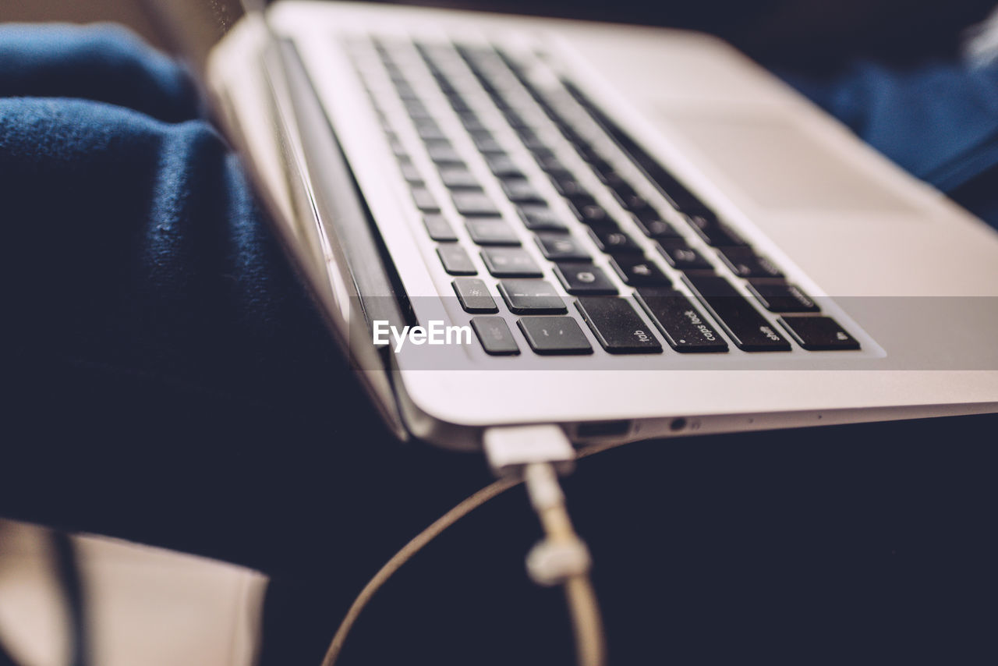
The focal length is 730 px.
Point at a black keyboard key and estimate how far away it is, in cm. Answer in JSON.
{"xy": [642, 157], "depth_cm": 27.5}
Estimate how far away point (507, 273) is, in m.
0.191
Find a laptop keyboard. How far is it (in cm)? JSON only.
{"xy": [586, 219], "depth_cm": 22.6}
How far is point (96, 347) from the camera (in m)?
0.171
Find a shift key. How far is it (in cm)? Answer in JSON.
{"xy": [737, 314], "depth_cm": 19.5}
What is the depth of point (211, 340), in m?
0.181
